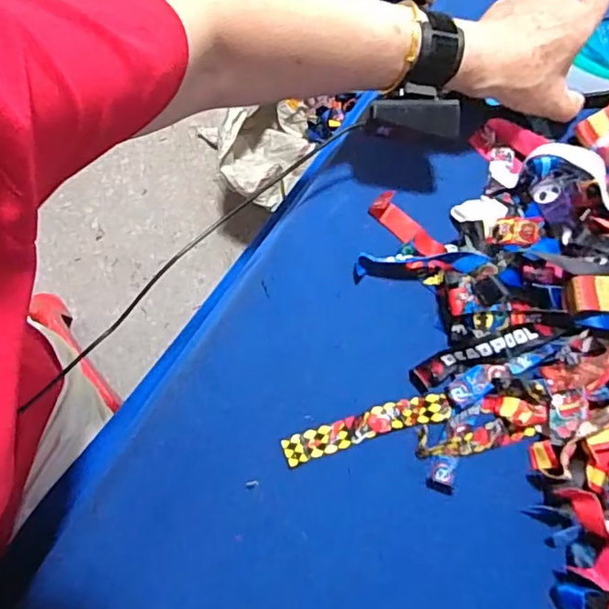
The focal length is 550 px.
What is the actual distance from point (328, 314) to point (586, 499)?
22.3cm

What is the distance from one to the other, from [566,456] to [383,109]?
0.948ft

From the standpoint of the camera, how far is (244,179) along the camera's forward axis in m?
0.996

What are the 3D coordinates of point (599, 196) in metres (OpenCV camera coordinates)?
(0.235, -0.088, 0.472)

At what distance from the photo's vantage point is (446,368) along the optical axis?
0.448 m

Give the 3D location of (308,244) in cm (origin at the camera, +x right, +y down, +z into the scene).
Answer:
(0.2, -5.1, 46.7)

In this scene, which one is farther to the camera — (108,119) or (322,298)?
(322,298)

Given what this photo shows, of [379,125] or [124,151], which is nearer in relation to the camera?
[379,125]

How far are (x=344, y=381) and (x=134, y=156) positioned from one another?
37.77 inches

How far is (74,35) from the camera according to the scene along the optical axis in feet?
0.851

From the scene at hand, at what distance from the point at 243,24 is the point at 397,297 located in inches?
9.55

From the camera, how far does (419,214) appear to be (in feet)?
1.599

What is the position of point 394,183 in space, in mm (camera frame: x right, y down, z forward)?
(77, -107, 492)

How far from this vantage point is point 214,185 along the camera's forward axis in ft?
3.999

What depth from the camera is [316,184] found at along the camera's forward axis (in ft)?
1.591

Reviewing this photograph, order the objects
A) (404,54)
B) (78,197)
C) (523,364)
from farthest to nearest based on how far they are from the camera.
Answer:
(78,197), (523,364), (404,54)

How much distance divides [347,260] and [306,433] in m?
0.143

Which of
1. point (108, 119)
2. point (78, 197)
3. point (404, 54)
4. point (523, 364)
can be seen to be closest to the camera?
point (108, 119)

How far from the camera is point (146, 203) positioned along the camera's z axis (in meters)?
1.198

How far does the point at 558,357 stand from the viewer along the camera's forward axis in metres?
0.443

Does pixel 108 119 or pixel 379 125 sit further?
pixel 379 125

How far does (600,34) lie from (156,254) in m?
0.888

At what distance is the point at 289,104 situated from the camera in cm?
105.6
